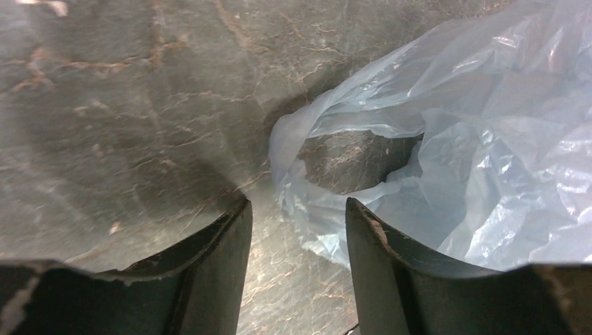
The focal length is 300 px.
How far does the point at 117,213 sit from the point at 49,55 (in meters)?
0.057

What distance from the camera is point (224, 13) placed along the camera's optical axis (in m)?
0.104

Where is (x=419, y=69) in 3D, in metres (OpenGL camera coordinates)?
(0.068, 0.057, -0.172)

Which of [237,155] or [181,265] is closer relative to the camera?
[181,265]

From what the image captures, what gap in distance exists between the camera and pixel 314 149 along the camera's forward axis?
164 mm

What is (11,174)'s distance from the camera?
0.086 m

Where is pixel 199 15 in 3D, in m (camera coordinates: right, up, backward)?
(-0.033, 0.051, -0.099)

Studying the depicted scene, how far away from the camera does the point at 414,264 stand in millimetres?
72

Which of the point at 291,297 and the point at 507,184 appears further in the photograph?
the point at 291,297

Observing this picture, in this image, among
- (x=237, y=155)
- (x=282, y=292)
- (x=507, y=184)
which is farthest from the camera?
(x=282, y=292)

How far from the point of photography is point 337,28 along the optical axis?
0.137 metres

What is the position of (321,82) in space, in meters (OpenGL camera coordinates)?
(0.010, 0.041, -0.146)

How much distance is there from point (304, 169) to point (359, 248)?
0.220 ft

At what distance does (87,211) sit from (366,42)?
0.142 m

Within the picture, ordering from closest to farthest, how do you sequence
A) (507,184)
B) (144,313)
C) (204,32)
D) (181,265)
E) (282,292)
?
(144,313), (181,265), (204,32), (507,184), (282,292)

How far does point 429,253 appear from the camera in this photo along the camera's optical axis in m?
0.082

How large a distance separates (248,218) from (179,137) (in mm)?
47

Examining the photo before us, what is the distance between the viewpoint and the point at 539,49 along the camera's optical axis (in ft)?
0.545

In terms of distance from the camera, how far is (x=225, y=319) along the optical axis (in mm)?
94

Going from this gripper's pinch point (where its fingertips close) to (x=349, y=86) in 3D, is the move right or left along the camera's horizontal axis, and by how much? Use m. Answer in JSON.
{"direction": "right", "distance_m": 0.027}

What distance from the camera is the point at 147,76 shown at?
9.7cm

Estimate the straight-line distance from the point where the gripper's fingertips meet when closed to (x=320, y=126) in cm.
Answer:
4.3

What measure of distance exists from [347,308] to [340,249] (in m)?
0.143

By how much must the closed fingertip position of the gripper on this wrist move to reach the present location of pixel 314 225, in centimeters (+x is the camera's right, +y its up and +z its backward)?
(1.0, -1.5, -3.3)

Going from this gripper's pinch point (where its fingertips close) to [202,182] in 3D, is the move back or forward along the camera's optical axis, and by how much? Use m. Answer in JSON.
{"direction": "back", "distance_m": 0.021}

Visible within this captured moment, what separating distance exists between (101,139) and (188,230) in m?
0.055

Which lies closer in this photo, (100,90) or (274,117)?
(100,90)
